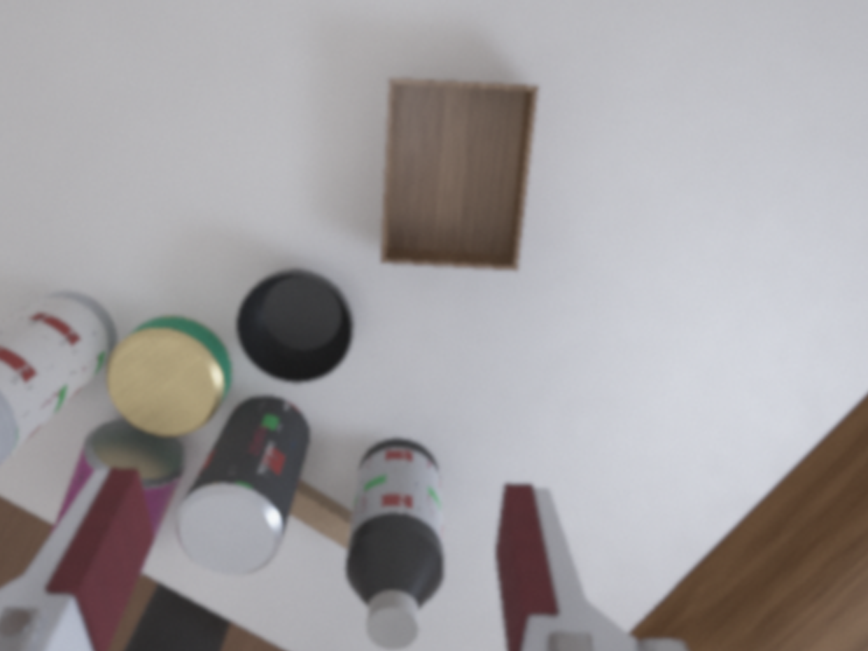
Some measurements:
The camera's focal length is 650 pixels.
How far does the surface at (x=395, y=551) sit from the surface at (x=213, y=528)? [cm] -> 11.1 cm
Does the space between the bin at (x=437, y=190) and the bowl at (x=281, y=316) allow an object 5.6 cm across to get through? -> no
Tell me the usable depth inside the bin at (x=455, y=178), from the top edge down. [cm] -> 3.0 cm
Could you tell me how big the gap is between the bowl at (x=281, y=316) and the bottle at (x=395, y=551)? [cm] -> 8.1 cm
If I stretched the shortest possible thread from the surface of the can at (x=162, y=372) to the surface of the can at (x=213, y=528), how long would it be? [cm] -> 1.0 cm
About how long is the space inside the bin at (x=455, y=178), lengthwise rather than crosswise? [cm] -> 11.2 cm
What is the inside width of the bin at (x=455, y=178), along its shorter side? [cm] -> 8.5 cm
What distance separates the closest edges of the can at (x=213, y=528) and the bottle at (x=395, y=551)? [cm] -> 4.2 cm
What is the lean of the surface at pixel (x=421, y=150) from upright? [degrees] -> 90 degrees
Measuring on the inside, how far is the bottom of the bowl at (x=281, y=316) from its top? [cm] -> 3.1 cm
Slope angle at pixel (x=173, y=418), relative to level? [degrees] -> 1 degree
